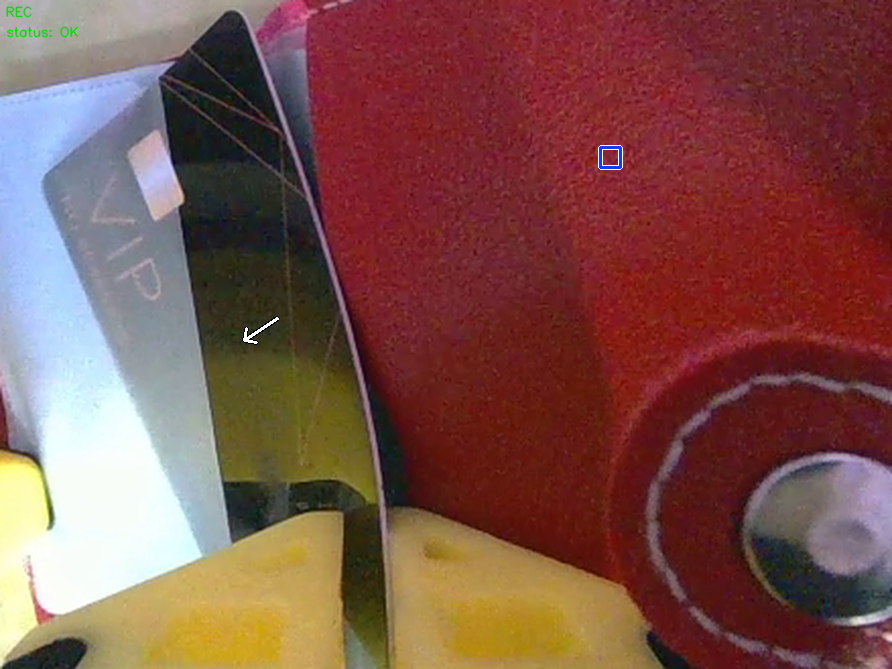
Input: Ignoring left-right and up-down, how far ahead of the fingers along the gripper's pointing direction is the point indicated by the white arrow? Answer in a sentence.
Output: Looking down the gripper's axis, the fingertips are behind the point indicated by the white arrow by 1.8 centimeters.
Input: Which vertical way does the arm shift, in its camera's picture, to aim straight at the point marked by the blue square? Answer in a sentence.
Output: In the camera picture, the jaws need to travel toward the point marked by the blue square by going up.
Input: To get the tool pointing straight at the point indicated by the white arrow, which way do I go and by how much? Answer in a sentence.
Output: To center the point indicated by the white arrow on the tool axis, the gripper moves 1.5 centimeters to the left and 1.8 centimeters up.
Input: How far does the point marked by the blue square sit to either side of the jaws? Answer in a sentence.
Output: The arm's lateral step to align the jaws with the point marked by the blue square is 2.2 centimeters to the right.
